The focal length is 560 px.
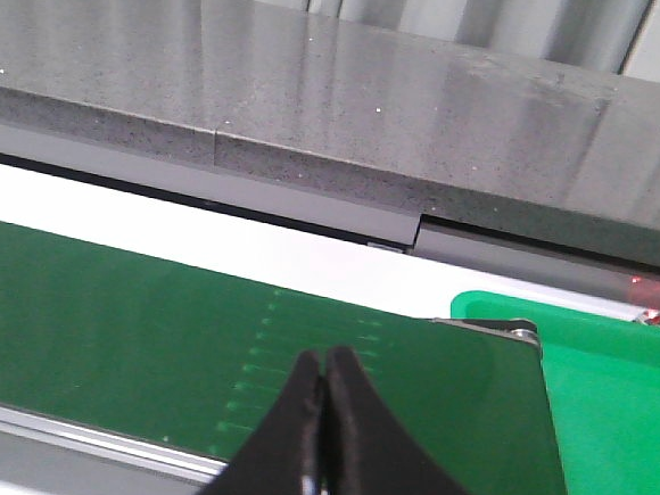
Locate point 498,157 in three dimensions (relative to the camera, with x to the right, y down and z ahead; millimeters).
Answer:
(189, -100, 629)

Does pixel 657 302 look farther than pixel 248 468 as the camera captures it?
Yes

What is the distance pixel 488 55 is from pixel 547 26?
133mm

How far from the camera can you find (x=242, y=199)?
1.989 ft

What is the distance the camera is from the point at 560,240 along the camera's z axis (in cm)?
56.2

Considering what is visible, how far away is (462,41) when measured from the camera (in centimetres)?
108.0

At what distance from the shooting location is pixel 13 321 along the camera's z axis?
34.8cm

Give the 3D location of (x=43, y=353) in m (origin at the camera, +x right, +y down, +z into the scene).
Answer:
(-0.169, 0.062, 0.332)

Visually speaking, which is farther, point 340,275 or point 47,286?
point 340,275

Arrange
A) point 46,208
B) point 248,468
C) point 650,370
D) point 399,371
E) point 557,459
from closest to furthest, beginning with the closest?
point 248,468
point 557,459
point 399,371
point 650,370
point 46,208

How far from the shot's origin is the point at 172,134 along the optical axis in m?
0.567

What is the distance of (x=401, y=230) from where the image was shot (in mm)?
601

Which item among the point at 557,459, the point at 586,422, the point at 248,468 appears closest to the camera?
the point at 248,468

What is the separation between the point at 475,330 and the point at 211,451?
0.683ft

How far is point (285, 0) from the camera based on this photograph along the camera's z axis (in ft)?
3.556

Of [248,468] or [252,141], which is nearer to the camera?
[248,468]

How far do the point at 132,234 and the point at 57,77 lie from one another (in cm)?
20.4

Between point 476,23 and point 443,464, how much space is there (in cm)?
96.5

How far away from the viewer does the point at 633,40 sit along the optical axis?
1050 mm

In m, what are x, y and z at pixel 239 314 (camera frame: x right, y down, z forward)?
(-0.062, 0.046, 0.385)

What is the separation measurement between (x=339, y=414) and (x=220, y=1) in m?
1.075

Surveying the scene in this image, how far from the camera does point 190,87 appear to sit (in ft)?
2.132

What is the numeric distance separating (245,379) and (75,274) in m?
0.150
